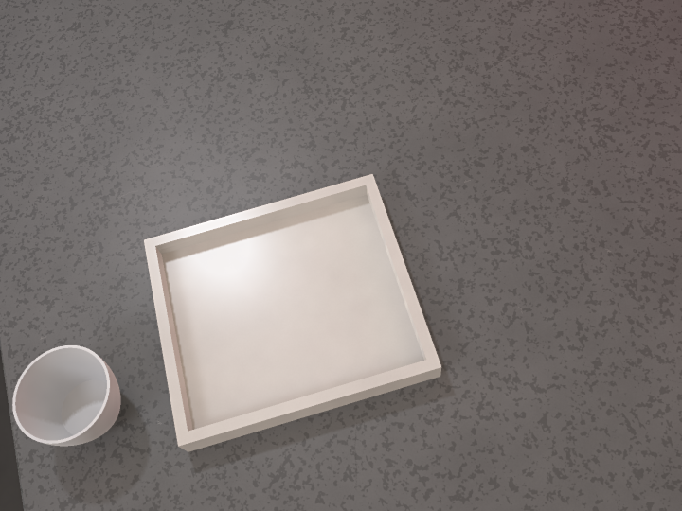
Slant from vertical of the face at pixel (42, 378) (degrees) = 10
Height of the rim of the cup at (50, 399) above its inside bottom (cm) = 4.1
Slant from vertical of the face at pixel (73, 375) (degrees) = 20
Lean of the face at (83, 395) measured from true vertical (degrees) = 90
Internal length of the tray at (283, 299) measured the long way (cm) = 15.5
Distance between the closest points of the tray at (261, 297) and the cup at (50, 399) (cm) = 3.0
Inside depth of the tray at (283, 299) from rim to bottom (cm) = 1.4
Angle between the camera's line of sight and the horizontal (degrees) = 64
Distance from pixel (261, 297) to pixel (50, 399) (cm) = 15.3
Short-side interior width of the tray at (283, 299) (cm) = 13.5
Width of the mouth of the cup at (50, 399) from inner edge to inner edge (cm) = 5.7
